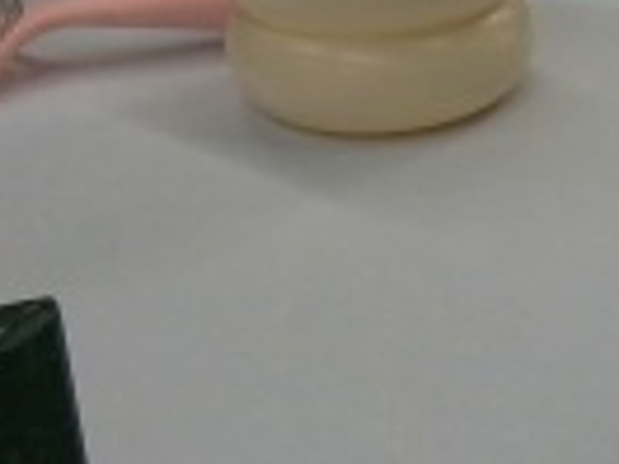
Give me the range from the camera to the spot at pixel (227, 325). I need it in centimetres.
25.3 centimetres
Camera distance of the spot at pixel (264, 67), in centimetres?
33.9 centimetres
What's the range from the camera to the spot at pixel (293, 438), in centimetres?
21.3 centimetres
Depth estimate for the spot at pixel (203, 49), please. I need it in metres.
0.426 metres
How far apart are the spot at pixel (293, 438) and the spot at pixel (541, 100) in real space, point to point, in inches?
7.1 inches
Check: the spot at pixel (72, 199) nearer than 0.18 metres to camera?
no
